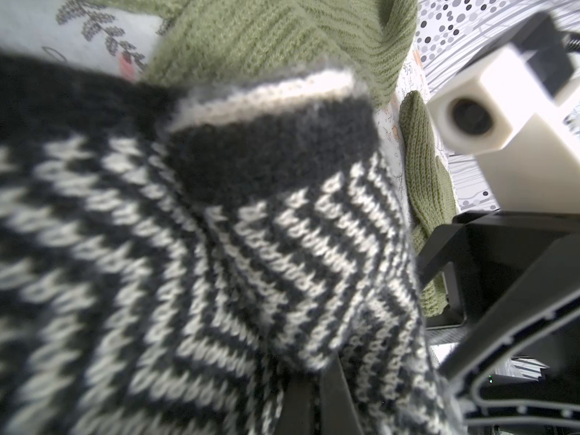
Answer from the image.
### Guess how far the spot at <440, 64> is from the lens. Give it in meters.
about 0.537 m

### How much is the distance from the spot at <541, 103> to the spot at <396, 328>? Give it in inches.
about 3.8 in

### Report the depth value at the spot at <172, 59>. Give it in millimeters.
about 95 mm

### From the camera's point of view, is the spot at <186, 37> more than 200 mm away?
no

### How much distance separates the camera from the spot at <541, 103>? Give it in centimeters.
about 8.5 cm

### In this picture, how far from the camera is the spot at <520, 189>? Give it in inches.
about 4.3 in

